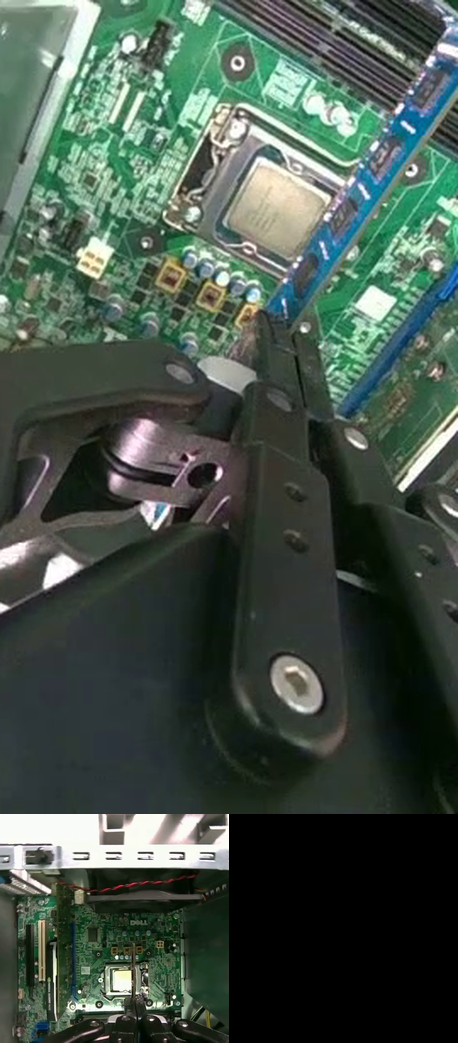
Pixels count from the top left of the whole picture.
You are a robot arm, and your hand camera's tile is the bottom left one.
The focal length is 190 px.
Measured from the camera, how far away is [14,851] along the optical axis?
0.426ft

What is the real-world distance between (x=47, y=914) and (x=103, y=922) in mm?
85

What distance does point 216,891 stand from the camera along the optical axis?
19.3 centimetres

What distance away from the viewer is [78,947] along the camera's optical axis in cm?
28.5

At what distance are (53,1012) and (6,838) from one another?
0.27 m

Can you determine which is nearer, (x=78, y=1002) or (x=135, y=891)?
(x=135, y=891)

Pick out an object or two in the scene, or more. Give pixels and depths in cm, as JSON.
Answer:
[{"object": "CPU socket", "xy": [122, 980], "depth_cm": 27.7}, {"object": "card", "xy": [52, 972], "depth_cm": 21.4}]

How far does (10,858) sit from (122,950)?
192mm

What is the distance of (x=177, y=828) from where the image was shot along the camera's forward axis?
0.30 m

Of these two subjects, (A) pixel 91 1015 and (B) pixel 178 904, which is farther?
(A) pixel 91 1015

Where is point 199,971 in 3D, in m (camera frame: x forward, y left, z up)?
(0.239, -0.110, -0.055)

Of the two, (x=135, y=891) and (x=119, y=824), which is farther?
(x=119, y=824)

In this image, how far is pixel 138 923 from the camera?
28.6 centimetres

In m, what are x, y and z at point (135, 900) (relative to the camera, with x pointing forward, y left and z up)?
(0.149, -0.016, 0.022)

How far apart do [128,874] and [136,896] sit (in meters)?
0.02

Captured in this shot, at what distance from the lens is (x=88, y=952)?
28.5cm

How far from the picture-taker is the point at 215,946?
0.20 metres

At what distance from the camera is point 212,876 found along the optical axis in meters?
0.16
